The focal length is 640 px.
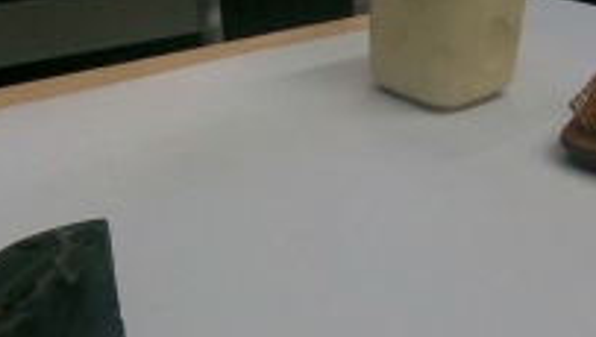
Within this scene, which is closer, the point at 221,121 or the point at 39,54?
the point at 221,121

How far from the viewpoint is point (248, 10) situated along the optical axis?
2.50 metres

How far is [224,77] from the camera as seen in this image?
1.545ft

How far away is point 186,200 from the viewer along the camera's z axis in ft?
1.02

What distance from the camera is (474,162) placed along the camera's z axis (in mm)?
345

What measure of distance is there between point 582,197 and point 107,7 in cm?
168.1

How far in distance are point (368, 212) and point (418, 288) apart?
6.2cm

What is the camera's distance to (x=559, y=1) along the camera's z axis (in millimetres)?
708

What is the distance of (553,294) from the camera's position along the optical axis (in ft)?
0.78

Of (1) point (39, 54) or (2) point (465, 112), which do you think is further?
(1) point (39, 54)

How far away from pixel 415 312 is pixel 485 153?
152 millimetres

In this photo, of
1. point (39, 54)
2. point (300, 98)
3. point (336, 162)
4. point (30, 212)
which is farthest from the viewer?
point (39, 54)

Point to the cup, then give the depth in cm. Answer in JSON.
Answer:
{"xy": [450, 7], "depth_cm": 37.5}

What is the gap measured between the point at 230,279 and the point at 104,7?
5.511ft

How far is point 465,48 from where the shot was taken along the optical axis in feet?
1.27

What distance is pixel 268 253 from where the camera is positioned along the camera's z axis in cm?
26.9

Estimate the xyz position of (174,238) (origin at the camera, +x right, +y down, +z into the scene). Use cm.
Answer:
(-5.2, 3.1, 28.1)

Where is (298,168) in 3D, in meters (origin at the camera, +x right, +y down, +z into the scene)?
(0.001, 0.000, 0.340)
